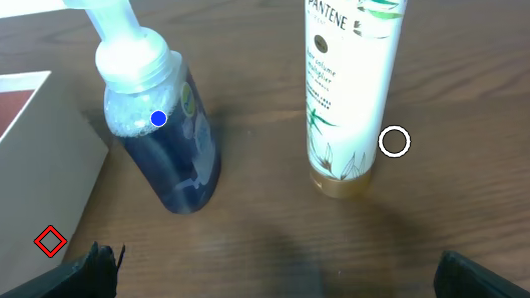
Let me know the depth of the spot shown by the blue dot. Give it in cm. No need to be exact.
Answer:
19
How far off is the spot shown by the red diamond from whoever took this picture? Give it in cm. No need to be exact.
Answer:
25
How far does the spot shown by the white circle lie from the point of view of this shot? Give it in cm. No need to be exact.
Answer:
28
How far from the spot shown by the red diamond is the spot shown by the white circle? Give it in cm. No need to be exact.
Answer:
29
